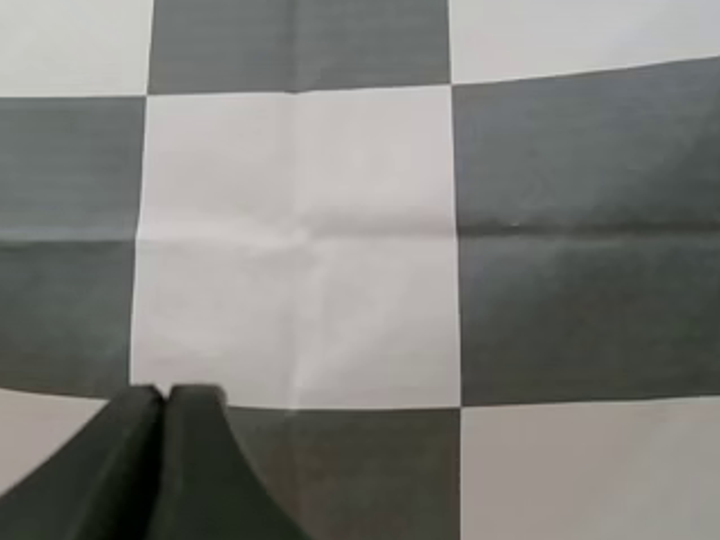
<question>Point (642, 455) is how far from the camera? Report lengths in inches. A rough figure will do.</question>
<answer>about 17 in</answer>
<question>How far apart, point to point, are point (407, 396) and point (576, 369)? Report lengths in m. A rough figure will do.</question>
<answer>about 0.08 m</answer>
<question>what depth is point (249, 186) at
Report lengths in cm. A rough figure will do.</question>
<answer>about 43 cm</answer>
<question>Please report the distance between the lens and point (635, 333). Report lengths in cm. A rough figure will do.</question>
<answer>about 42 cm</answer>
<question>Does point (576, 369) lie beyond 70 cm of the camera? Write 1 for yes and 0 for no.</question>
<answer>0</answer>
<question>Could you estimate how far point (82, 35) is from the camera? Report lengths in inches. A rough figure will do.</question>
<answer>about 17 in</answer>
